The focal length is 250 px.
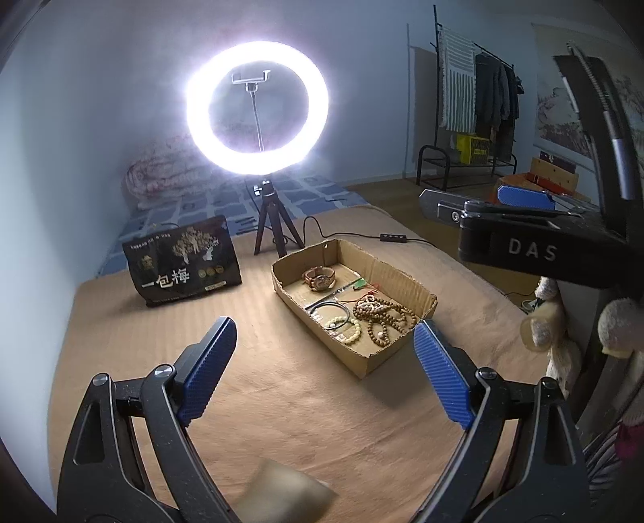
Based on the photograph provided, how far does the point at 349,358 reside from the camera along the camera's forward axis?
1.023 feet

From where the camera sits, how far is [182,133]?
0.95 meters

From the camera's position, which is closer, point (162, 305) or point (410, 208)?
point (162, 305)

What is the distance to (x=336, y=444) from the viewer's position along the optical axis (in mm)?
239

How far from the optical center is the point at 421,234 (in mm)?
1362

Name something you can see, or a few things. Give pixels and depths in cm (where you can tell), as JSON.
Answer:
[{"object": "dark bangle", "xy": [330, 313]}, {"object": "black snack bag", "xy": [183, 262], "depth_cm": 44.8}, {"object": "red cord", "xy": [359, 285]}, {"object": "brown-strapped watch", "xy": [319, 279], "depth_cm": 45.9}, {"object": "long brown bead string", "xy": [382, 318]}, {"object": "small tripod", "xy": [278, 233], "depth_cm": 51.6}]

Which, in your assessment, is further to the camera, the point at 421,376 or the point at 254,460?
the point at 421,376

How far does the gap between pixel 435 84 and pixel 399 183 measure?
1.17m

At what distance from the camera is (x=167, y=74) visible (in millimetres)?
965

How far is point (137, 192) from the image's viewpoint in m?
0.93

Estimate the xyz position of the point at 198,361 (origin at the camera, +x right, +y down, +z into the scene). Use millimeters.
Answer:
(-45, 39, 76)

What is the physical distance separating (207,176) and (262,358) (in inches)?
40.78

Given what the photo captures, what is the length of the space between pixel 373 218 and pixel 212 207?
0.64 meters

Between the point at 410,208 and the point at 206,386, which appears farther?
the point at 410,208

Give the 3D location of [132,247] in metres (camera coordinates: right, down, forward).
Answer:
(-0.384, -0.013, 0.392)

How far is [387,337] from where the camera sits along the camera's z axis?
362mm

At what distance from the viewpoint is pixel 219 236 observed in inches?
18.22

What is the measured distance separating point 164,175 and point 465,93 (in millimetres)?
2340
